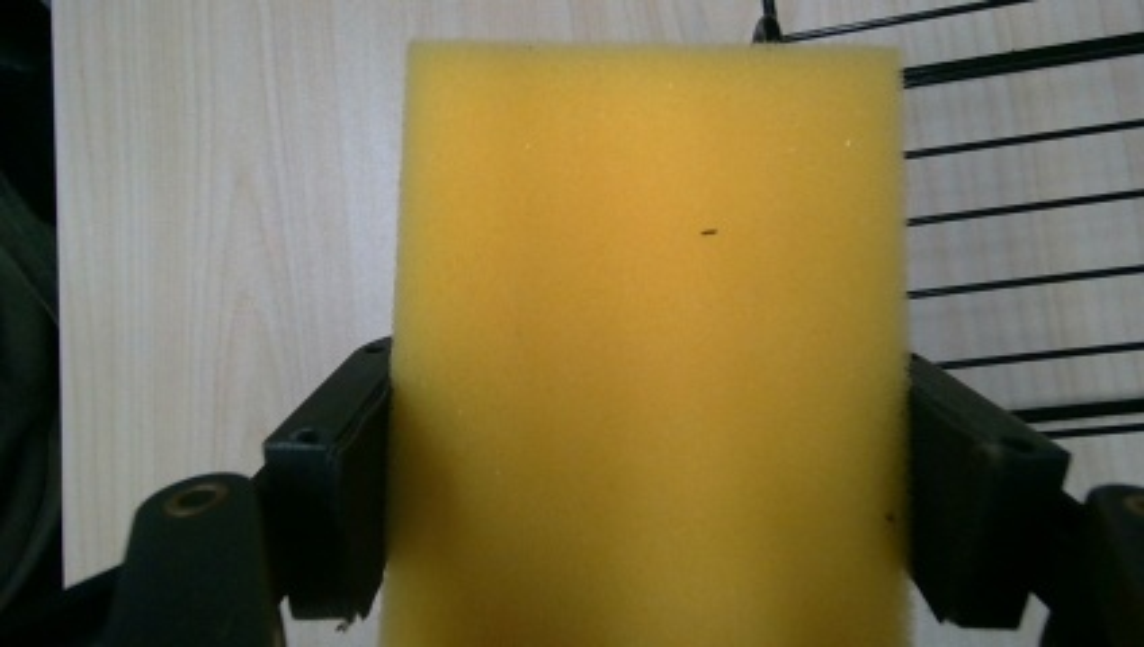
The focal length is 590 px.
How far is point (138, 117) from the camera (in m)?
0.21
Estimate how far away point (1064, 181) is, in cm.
17.2
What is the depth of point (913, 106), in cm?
17.9
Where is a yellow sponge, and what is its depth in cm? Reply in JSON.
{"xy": [648, 354], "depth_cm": 7.3}
